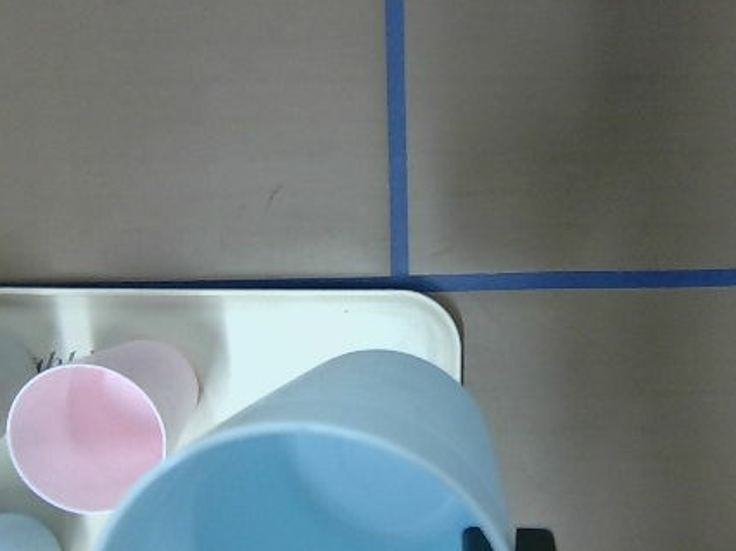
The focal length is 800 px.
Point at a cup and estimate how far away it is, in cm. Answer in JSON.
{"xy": [97, 418], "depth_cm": 43.7}
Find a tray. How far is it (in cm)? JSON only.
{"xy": [247, 341], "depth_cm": 46.0}
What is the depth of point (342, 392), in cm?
17.5
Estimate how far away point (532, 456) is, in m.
0.477
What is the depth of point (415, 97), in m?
0.436
